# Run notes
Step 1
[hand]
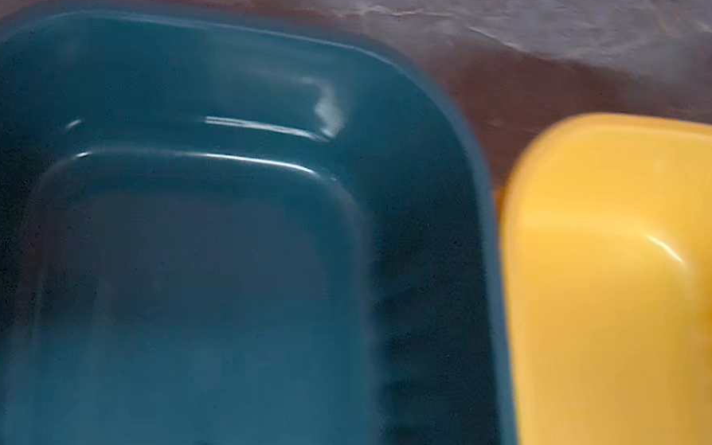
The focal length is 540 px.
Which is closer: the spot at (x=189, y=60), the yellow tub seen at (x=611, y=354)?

The spot at (x=189, y=60).

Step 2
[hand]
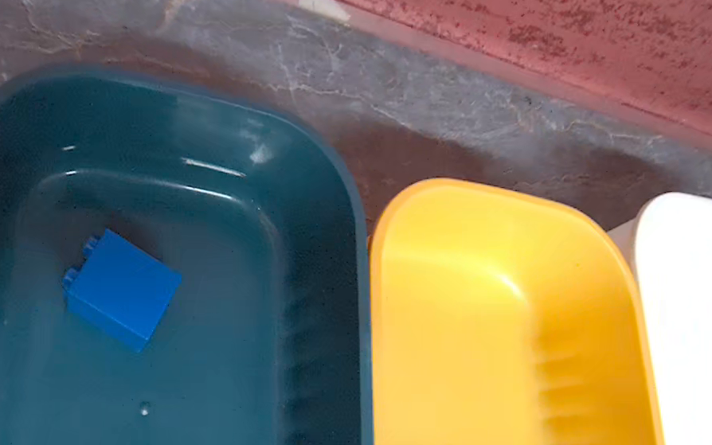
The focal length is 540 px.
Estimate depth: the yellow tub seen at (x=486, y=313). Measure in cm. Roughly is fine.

35 cm.

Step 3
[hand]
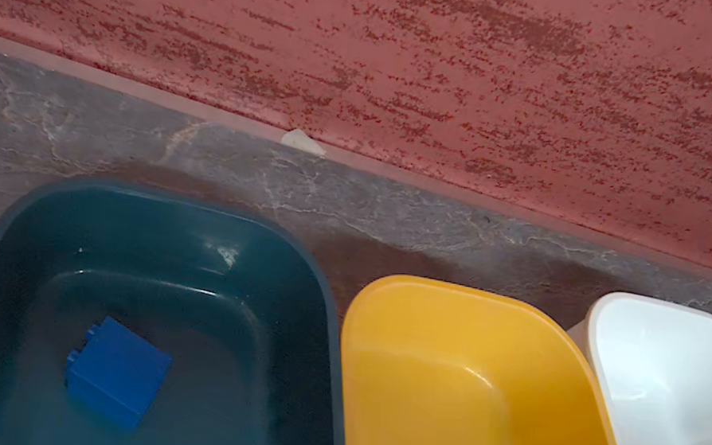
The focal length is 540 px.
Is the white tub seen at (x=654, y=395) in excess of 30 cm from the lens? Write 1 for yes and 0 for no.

1

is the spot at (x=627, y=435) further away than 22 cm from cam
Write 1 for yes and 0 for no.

1

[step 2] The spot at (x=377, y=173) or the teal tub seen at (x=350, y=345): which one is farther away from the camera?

The spot at (x=377, y=173).

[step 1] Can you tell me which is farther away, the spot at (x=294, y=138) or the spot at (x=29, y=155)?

The spot at (x=294, y=138).

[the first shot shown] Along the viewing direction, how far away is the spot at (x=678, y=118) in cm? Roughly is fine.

33 cm.

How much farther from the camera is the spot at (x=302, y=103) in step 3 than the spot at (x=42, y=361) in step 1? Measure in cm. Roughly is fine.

26 cm.

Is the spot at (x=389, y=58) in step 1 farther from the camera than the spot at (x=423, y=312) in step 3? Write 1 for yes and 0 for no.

0

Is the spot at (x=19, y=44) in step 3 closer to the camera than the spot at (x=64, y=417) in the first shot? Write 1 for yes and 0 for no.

0

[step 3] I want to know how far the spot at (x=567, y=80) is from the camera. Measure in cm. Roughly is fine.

43 cm.

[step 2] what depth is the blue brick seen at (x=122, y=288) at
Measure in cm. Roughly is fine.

21 cm.

